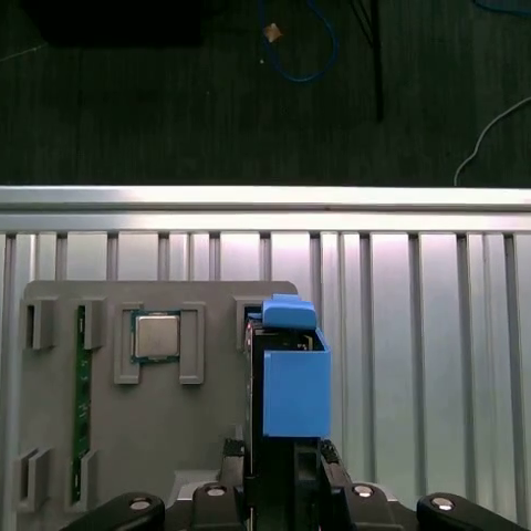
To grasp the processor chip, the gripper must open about 3 cm.
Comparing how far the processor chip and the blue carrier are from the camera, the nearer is the blue carrier.
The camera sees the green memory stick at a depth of 30 cm.
